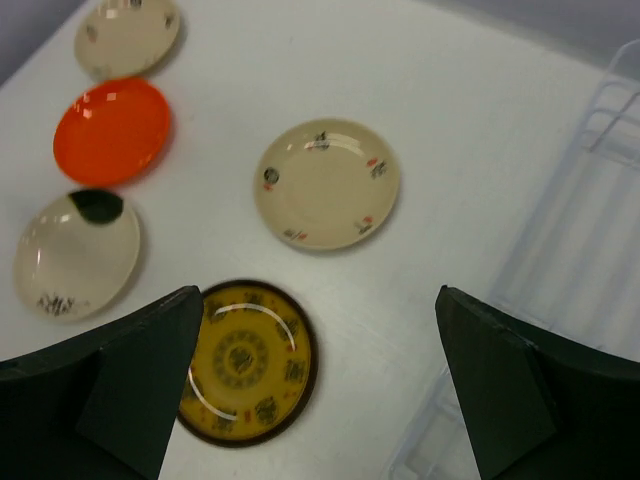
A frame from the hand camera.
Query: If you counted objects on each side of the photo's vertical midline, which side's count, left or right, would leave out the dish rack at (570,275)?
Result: left
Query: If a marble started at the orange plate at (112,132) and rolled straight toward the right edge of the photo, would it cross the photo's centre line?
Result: yes
